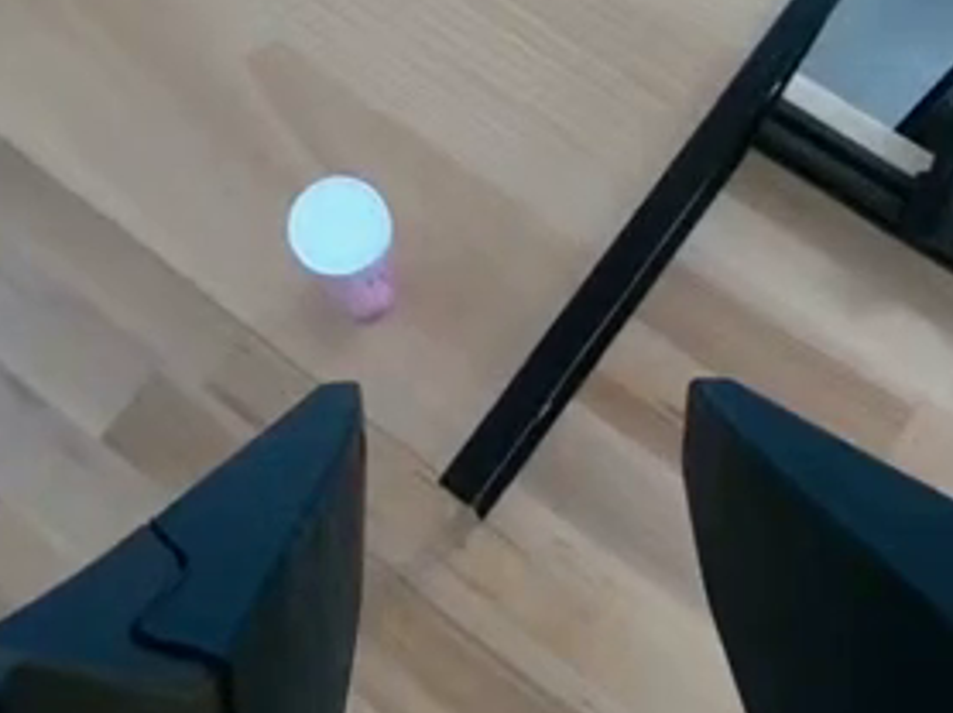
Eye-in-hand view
The estimated width of the white cap at <341, 217> is 2.6 cm.
